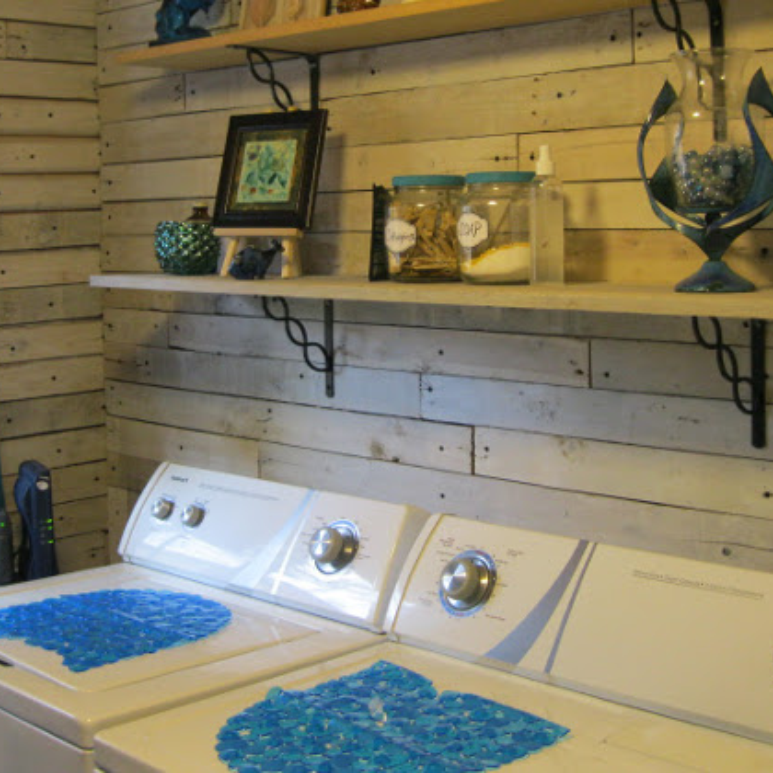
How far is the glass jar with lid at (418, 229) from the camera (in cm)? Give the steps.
Edges: (423, 175), (423, 282)
Real size ≈ 16.7 cm
Size in the image = 282 − 175 = 107 px
Focal length ≈ 1260 px
Distance from the camera = focal length × real size ÷ size in the image = 1260 × 16.7 ÷ 107 = 196.7 cm
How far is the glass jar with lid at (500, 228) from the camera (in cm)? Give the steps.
Edges: (495, 171), (495, 285)
Real size ≈ 16.8 cm
Size in the image = 285 − 171 = 114 px
Distance from the camera = focal length × real size ÷ size in the image = 1260 × 16.8 ÷ 114 = 185.7 cm
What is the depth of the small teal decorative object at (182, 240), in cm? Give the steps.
Edges: (195, 205), (195, 276)
Real size ≈ 13.4 cm
Size in the image = 276 − 205 = 71 px
Distance from the camera = focal length × real size ÷ size in the image = 1260 × 13.4 ÷ 71 = 237.8 cm
